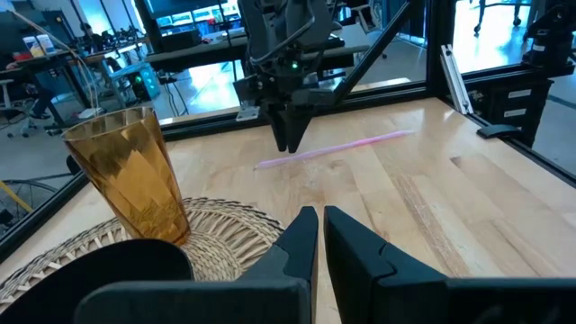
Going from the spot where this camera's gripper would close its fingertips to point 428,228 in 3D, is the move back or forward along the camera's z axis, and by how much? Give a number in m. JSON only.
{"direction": "forward", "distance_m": 0.202}

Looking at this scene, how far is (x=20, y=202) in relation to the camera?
3.301ft

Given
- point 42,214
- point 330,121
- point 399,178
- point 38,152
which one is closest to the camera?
point 399,178

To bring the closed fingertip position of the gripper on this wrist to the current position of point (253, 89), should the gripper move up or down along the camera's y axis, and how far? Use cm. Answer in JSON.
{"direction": "up", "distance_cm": 12.7}

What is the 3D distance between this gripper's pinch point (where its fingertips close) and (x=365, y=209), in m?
0.262

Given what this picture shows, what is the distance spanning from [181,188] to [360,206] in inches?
11.48

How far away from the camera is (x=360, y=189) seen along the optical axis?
1.287ft

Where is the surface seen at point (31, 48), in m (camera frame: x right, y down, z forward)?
(-3.122, -1.413, 3.487)

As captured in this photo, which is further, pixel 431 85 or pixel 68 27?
pixel 68 27

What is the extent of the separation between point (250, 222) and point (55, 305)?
199 millimetres

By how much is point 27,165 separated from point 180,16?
3.277 metres

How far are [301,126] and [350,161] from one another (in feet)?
0.314

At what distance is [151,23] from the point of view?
0.985m

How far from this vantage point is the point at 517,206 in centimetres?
31.5

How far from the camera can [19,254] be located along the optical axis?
1.304 feet

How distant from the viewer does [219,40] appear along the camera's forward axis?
3.417 ft

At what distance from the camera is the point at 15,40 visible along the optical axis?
3496mm

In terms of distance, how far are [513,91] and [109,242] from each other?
0.796 meters

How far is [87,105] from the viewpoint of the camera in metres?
4.242

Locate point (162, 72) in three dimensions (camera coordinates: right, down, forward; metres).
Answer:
(-0.481, -0.348, 1.089)

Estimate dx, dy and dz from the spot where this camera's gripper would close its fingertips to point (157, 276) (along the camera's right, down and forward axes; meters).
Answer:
(-0.138, 0.088, 0.167)

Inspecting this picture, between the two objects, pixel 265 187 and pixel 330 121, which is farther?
pixel 330 121

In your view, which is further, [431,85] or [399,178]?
[431,85]

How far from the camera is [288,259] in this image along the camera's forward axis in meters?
0.066

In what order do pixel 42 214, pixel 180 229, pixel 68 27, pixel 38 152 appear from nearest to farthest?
pixel 180 229, pixel 42 214, pixel 38 152, pixel 68 27

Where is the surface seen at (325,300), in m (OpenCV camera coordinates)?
(0.031, 0.121, 0.260)

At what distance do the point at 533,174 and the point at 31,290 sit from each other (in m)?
0.540
